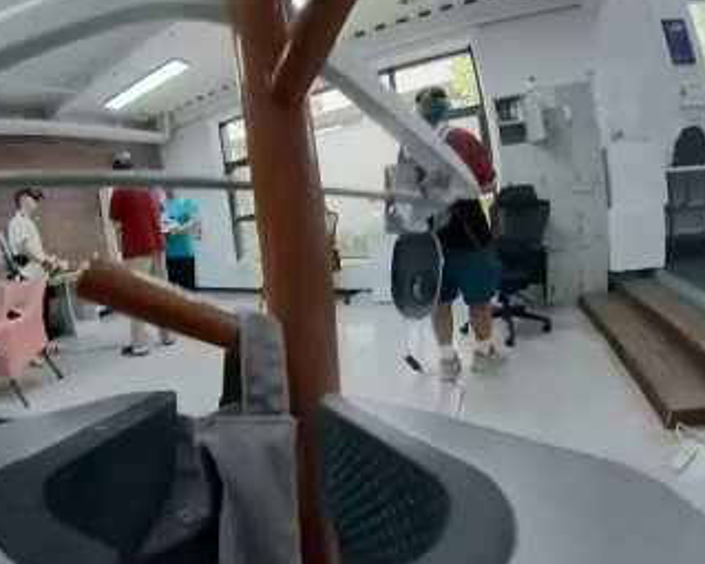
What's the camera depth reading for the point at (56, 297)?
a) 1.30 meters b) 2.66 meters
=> b)
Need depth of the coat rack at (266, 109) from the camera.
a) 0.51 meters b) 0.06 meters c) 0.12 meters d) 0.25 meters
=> c)
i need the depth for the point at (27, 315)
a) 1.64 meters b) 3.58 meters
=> a)
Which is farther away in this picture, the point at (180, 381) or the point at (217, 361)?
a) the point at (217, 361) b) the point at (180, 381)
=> a)
